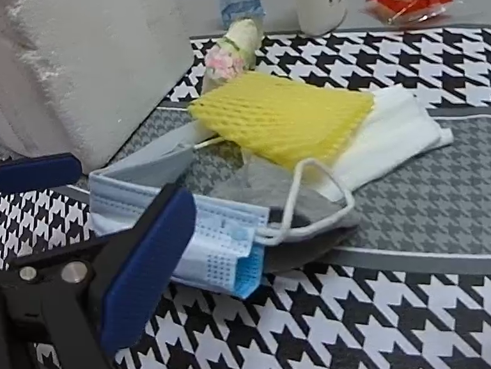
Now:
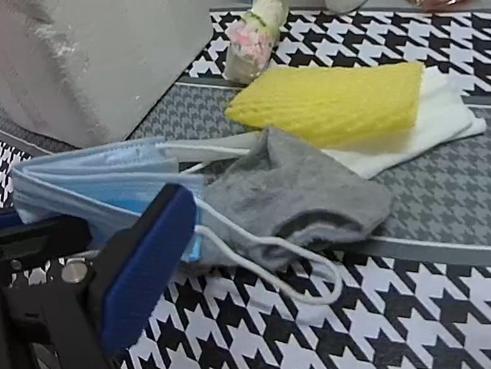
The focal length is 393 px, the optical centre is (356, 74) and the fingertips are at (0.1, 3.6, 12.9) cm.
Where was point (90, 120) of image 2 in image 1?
[74, 140]
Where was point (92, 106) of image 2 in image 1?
[76, 128]
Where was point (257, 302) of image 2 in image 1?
[268, 321]
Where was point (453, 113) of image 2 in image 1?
[421, 126]
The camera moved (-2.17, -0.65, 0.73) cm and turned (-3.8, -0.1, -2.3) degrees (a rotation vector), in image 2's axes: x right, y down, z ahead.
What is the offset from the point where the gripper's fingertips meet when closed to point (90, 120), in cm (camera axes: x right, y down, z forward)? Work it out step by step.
Match in image 1: (74, 140)
Lens distortion: too large to triangulate
Depth by eye: about 21.9 cm
Right of the camera: about -17.9 cm
Down from the camera: about 3.1 cm
Offset = (right, down, depth) - fingertips = (-17.9, 3.1, 21.9) - (0.1, 3.6, 12.9) = (-18.0, -0.5, 9.0) cm
Between the fingers? no
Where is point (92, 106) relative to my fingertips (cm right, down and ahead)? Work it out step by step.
Match in image 1: (76, 128)
Lens distortion: too large to triangulate
Depth by eye: about 21.8 cm
Right of the camera: about -17.6 cm
Down from the camera: about 2.2 cm
Offset = (right, down, depth) - fingertips = (-17.6, 2.2, 21.8) - (0.1, 3.6, 12.9) = (-17.7, -1.4, 8.9) cm
Between the fingers? no
